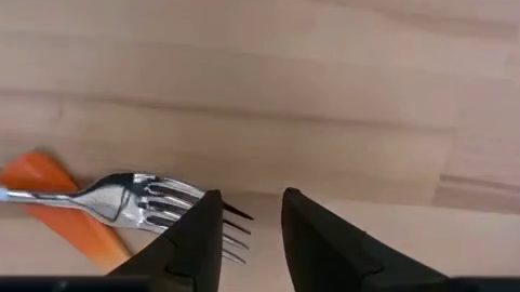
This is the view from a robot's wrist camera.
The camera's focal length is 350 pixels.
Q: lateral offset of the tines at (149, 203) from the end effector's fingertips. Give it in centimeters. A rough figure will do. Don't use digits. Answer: Four centimetres to the left.
